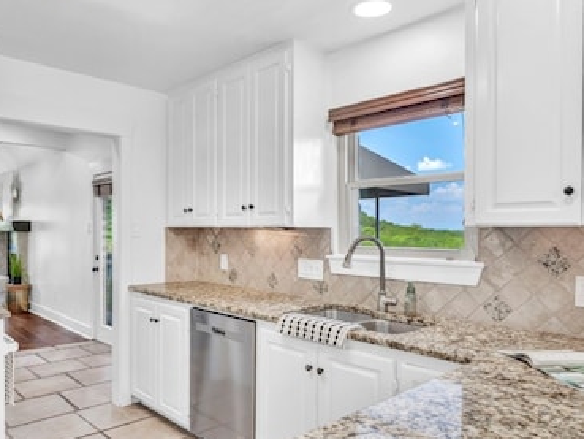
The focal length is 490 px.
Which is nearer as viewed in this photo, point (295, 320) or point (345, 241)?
point (295, 320)

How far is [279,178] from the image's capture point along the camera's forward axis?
290 cm

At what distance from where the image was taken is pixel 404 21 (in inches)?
104

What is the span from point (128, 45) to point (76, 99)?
2.46ft

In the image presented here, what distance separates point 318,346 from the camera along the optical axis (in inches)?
88.4

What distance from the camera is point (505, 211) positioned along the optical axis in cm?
195

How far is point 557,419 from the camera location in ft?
3.63

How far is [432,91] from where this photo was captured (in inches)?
100.0

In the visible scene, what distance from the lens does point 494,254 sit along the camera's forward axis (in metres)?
2.32

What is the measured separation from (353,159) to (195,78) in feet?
4.41

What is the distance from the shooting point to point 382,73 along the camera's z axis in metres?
2.80

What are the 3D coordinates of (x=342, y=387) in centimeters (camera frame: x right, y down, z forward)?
(22, 75, 214)

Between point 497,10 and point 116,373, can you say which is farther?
point 116,373

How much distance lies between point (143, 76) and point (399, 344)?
2.60 meters

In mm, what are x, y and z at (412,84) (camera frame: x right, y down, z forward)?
(631, -705, 2666)

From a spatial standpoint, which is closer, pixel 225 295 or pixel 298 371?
pixel 298 371

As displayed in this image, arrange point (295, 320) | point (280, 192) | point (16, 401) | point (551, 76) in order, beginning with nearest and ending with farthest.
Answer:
point (551, 76) < point (295, 320) < point (280, 192) < point (16, 401)

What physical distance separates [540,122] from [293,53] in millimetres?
1475

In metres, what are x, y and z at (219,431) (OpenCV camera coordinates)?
(-0.42, 1.23, 2.73)

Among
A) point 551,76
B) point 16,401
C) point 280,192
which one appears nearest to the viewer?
point 551,76

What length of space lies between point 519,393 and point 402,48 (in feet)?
6.51

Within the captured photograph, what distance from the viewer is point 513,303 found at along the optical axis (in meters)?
2.23

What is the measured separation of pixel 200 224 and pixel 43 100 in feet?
4.31
